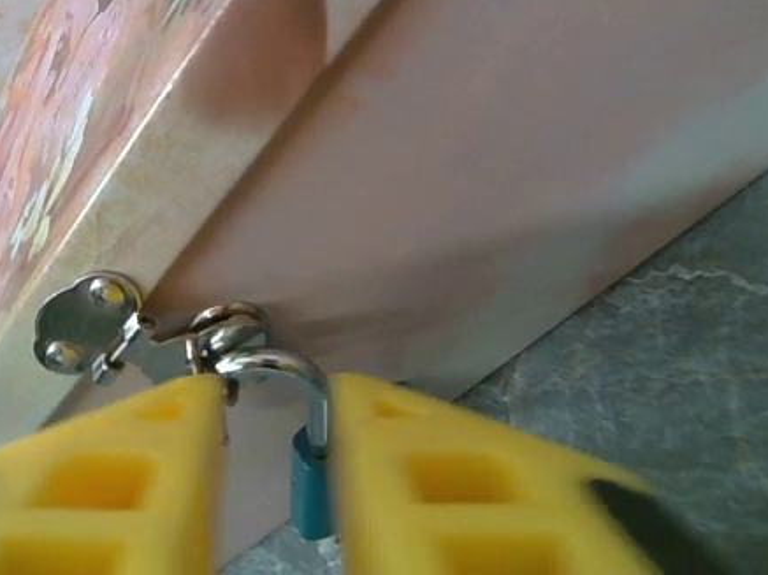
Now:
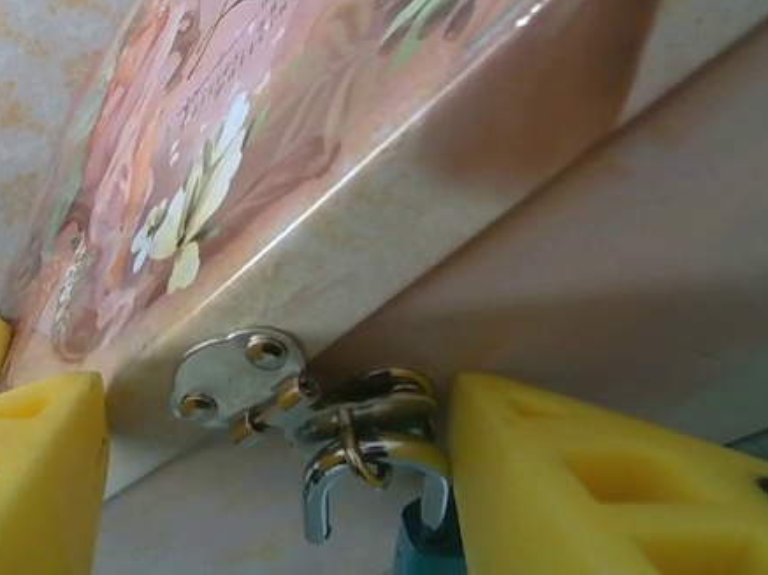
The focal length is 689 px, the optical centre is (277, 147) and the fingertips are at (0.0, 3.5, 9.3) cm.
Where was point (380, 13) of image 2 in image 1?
[166, 2]
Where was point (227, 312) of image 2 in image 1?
[68, 262]
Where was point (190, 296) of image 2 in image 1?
[41, 257]
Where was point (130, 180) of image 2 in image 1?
[15, 187]
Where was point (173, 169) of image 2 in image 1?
[43, 167]
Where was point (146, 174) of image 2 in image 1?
[26, 179]
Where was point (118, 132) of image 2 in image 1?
[8, 151]
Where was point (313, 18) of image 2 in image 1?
[133, 17]
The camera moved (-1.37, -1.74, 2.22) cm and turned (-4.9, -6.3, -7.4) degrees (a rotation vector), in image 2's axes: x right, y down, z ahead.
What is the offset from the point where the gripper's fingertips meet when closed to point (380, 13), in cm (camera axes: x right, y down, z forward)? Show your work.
In image 1: (166, 2)
Lens distortion: small
Without the rotation = (166, 2) rotated by (4.9, 6.3, 7.4) degrees = (264, -67)
Disparity in x = 264 - 380 = -116 px
Pixels from centre = 264 - 277 = -13 px
Depth = (focal length * move right - pixels from centre * move ahead) / disparity = (689 * (-1.37) - (-13) * 2.22) / (-116) = (-943.93 - (-28.86)) / (-116) = -915.07 / (-116) = 7.9 cm
Right of the camera = (x - centre x) * depth / focal length = (380 - 277) * 7.9 / 689 = 1.2 cm
Down from the camera = (y - centre y) * depth / focal length = (13 - 147) * 7.9 / 689 = -1.5 cm
Offset = (right, down, depth) - fingertips = (1.2, -1.5, 7.9) - (0.0, 3.5, 9.3) = (1.2, -5.0, -1.4) cm
Between the fingers? no
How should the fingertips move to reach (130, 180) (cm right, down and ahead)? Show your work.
In image 1: (15, 187)
Lens distortion: small
Without the rotation = (15, 187) rotated by (4.9, 6.3, 7.4) degrees = (99, 100)
Disparity in y = 100 - 180 = -80 px
Pixels from centre = 100 - 147 = -47 px
Depth = (focal length * move down - pixels from centre * move ahead) / disparity = (689 * (-1.74) - (-47) * 2.22) / (-80) = (-1198.86 - (-104.34)) / (-80) = -1094.52 / (-80) = 13.7 cm
Right of the camera = (x - centre x) * depth / focal length = (130 - 277) * 13.7 / 689 = -2.9 cm
Down from the camera = (y - centre y) * depth / focal length = (180 - 147) * 13.7 / 689 = 0.7 cm
Offset = (right, down, depth) - fingertips = (-2.9, 0.7, 13.7) - (0.0, 3.5, 9.3) = (-2.9, -2.8, 4.4) cm
Between the fingers? no
